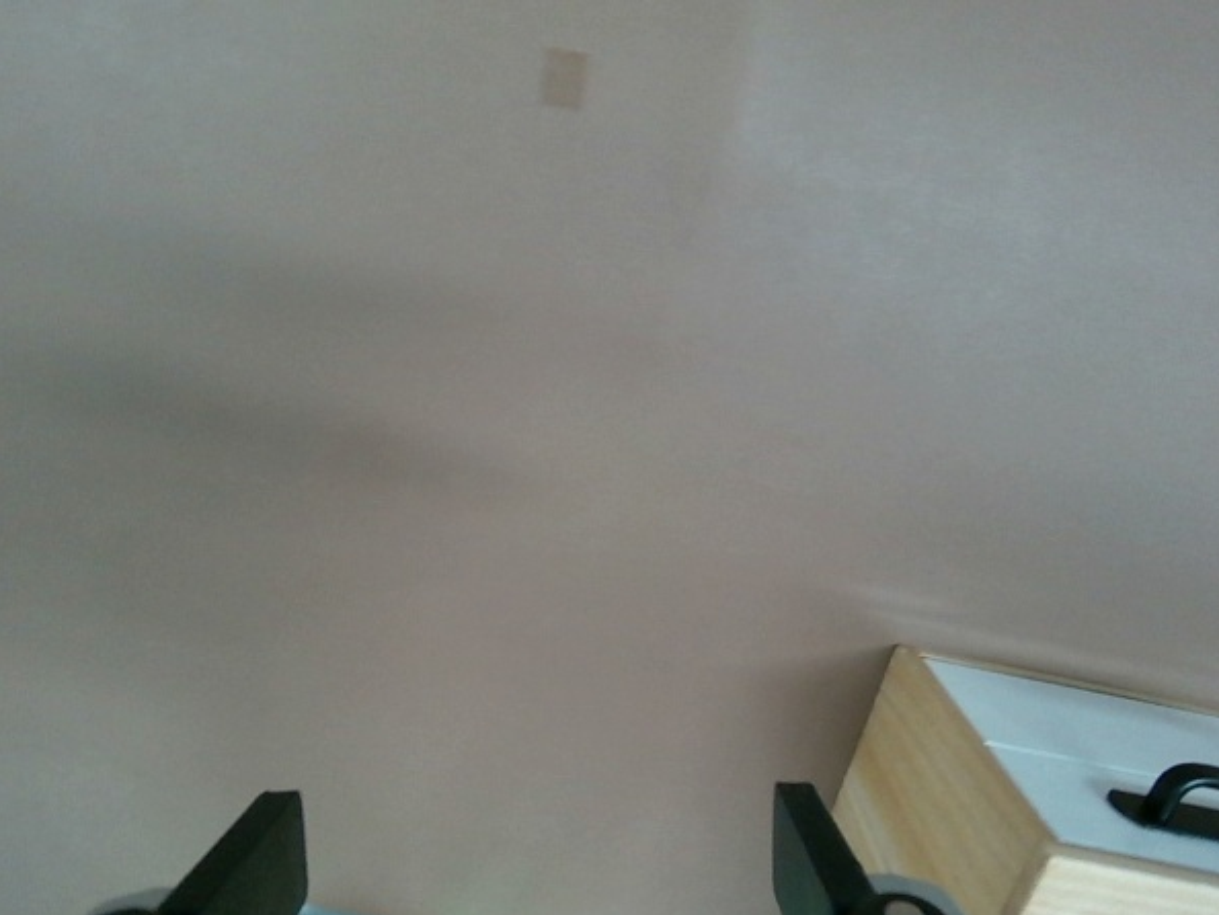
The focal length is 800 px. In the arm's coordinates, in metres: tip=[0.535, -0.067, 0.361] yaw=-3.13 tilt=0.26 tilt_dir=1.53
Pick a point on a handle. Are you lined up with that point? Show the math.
Handle: at (1176, 790)
Where the gripper would land: (582, 405)
Error right in the picture ≈ 0.314 m
Error up in the picture ≈ -0.179 m
Picture right, in the arm's axes = (cos(yaw), sin(yaw)) = (cos(-3.13), sin(-3.13)) = (-1.000, -0.012)
Picture up, in the arm's axes = (-sin(yaw), cos(yaw)) = (0.012, -1.000)
Move = error right × picture right + error up × picture up = 0.314 × (-1.000, -0.012) + (-0.179) × (0.012, -1.000) = (-0.316, 0.175) m
New position = tip + move = (0.535, -0.067) + (-0.316, 0.175) = (0.219, 0.108) m
Length of the move = √((-0.316)² + 0.175²) = 0.361 m
Lined up (within 0.02 m)? 0.361 ≥ 0.02, so no
